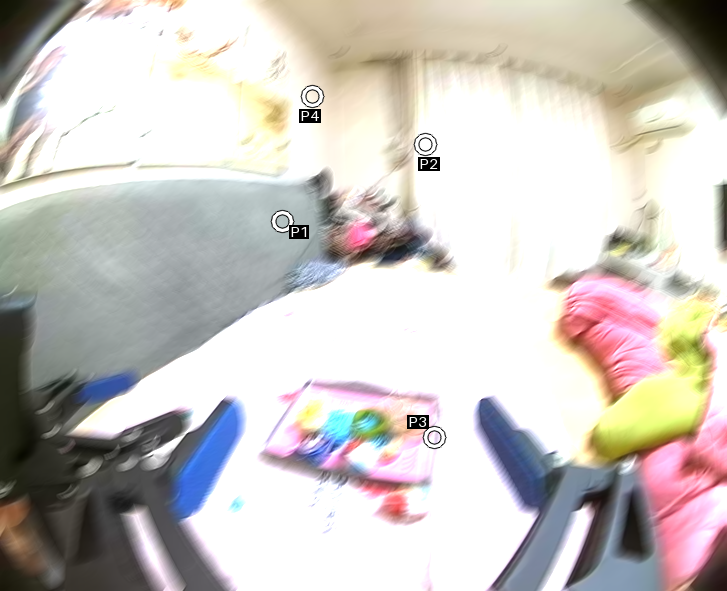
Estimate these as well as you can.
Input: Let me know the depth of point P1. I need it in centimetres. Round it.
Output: 140
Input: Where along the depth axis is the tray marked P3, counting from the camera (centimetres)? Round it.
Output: 48
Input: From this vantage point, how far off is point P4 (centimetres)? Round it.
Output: 187
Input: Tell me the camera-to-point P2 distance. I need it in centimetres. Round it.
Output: 221
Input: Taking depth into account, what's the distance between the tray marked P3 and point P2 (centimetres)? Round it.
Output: 258
